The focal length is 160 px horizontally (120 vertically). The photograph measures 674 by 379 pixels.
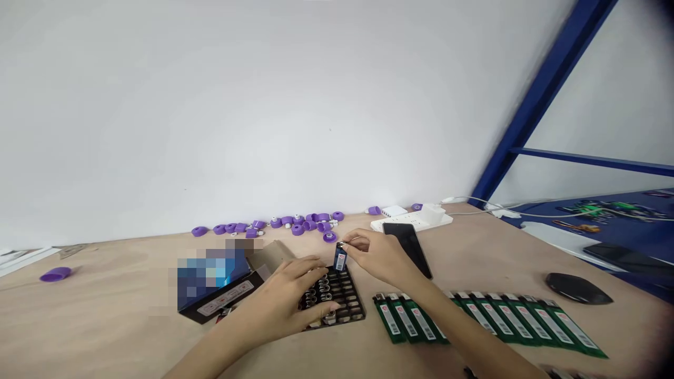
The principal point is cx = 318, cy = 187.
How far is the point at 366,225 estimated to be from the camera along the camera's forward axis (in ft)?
1.750

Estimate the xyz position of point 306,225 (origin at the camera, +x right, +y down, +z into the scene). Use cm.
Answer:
(-3.9, 15.7, 51.1)

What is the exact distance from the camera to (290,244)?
1.548 feet

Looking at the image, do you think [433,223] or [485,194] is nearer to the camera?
[433,223]

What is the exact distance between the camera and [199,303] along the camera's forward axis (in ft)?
0.903

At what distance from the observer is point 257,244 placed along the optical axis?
0.467 metres

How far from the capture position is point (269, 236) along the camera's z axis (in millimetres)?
508

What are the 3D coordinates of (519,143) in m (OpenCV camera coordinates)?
(0.531, -0.155, 0.430)

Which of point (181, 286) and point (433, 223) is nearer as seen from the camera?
point (181, 286)

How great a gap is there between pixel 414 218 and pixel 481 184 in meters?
0.282

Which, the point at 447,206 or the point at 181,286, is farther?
the point at 447,206

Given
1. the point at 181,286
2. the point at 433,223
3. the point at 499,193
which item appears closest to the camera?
the point at 181,286

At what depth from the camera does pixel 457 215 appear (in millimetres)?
522

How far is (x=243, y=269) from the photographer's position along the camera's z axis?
0.319 m

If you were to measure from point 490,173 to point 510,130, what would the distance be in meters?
0.160

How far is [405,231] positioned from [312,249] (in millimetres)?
257

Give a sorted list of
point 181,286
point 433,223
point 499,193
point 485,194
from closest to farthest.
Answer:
point 181,286
point 433,223
point 485,194
point 499,193

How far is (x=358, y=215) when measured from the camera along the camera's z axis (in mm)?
580

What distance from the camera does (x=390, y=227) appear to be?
1.452 ft

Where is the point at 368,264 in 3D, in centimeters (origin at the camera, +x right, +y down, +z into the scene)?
(6.9, 14.2, 22.8)

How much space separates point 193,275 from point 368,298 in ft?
1.093

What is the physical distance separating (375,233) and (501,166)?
0.521 meters

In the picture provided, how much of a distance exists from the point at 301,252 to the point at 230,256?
0.572ft
